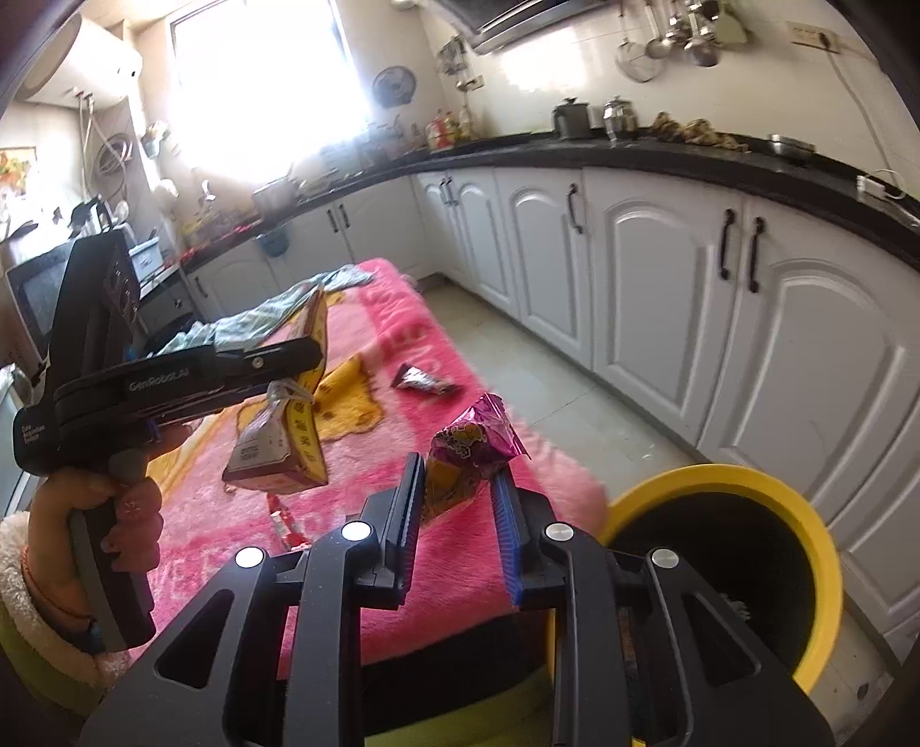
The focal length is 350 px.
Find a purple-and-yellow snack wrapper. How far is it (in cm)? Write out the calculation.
Location: (480, 442)
Opposite edges: (439, 431), (479, 483)
Size in the image = √((479 - 439)² + (483 - 431)²) = 66 px
Physical size ≈ 2.2 cm
Distance from the camera = focal length × physical size / size in the image = 350 × 2.2 / 66 = 11.7 cm
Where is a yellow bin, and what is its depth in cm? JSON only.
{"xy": [739, 525], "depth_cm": 24.3}
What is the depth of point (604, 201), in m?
0.644
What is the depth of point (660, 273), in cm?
60.6
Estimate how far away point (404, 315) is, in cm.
49.1
